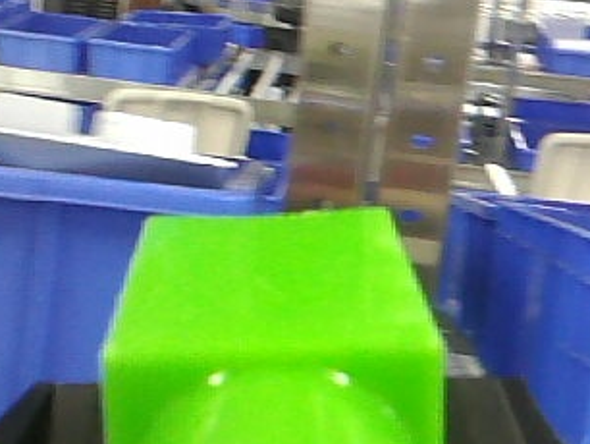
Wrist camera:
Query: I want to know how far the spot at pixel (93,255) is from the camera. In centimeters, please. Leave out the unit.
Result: 50.7
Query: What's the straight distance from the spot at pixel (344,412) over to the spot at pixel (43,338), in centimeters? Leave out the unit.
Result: 45.8
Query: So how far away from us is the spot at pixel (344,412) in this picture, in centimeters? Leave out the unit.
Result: 8.4
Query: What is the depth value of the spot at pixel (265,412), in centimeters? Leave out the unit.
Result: 8.2
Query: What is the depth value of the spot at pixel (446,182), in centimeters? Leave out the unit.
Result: 63.6
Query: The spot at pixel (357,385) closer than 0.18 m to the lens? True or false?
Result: True.
